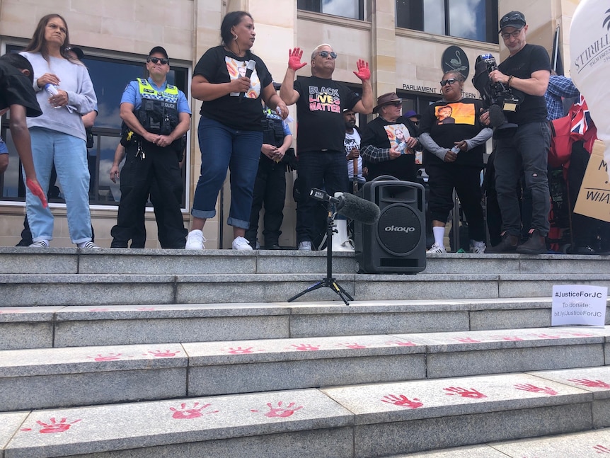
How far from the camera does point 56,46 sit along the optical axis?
4340 millimetres

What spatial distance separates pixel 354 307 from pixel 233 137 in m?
1.94

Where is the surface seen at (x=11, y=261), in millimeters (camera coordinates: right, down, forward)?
(-2037, 226, 3541)

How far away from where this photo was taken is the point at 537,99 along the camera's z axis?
4.99m

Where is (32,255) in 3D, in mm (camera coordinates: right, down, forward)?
(-1928, 190, 3604)

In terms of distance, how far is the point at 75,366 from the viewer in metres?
2.45

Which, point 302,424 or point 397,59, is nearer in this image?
point 302,424

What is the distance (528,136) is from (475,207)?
2.92ft

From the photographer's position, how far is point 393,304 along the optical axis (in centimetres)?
363

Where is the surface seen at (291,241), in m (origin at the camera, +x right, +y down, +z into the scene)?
(-0.20, 0.18, 7.27)

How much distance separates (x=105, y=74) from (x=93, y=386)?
633 cm

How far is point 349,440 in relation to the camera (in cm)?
236

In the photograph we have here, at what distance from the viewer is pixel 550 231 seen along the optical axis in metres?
6.12

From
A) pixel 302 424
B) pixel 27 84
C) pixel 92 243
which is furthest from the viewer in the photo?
pixel 92 243

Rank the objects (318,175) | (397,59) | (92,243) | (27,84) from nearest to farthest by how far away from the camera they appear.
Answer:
(27,84)
(92,243)
(318,175)
(397,59)

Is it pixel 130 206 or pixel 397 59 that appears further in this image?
pixel 397 59

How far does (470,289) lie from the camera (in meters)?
4.20

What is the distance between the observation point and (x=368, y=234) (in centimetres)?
425

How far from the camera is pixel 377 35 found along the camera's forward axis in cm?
938

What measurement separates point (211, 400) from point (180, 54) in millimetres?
6423

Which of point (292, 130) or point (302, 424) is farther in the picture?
point (292, 130)

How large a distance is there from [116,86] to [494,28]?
310 inches

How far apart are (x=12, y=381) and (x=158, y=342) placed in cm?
80
